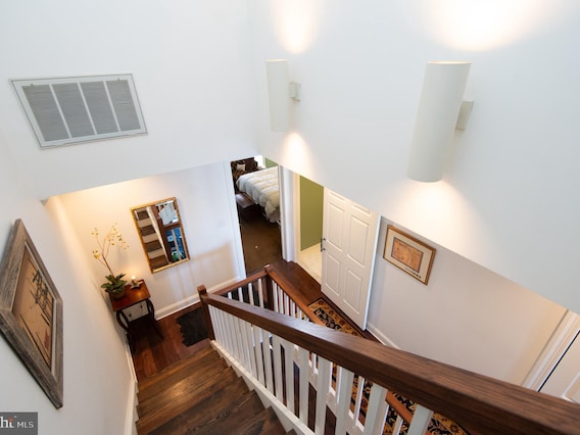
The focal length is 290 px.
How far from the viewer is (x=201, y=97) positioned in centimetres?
229

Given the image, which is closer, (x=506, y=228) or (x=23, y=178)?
(x=506, y=228)

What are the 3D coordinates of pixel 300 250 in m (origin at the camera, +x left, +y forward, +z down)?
(-0.19, 4.89, 0.57)

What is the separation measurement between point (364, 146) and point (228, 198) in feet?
8.49

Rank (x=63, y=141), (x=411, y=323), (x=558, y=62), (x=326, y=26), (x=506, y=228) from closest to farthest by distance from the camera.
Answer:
(x=558, y=62), (x=506, y=228), (x=326, y=26), (x=63, y=141), (x=411, y=323)

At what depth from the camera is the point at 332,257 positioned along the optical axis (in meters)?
3.80

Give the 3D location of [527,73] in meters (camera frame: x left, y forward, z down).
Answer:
(-0.81, 0.96, -0.49)

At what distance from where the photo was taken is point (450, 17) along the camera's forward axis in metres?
1.10

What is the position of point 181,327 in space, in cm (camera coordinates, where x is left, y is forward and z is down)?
(145, 385, 147)

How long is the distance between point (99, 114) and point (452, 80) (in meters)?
2.18

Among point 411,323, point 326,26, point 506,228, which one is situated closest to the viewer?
point 506,228

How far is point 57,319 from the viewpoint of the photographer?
4.52 feet

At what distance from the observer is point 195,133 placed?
93.6 inches

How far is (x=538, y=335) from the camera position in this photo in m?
2.06

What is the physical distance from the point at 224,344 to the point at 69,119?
2.19 meters

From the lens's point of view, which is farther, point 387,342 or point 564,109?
point 387,342

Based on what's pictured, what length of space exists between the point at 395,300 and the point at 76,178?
10.4 ft

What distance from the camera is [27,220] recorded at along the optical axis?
155 centimetres

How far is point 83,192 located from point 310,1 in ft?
9.21

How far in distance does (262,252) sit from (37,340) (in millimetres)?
4203

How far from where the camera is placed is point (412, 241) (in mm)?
2717

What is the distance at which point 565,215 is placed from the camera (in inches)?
38.6

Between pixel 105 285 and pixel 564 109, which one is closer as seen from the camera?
pixel 564 109
